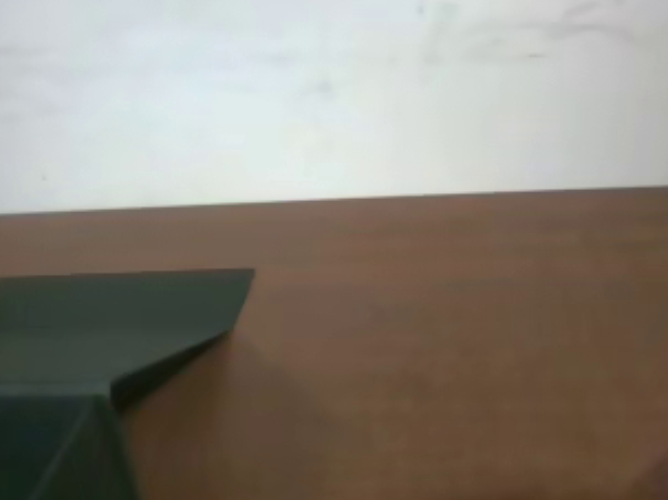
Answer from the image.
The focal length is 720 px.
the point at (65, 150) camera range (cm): 65.6
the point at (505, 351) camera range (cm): 43.3
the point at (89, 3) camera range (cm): 59.3
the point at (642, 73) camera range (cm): 57.4
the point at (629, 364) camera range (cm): 41.0
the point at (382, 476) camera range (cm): 35.4
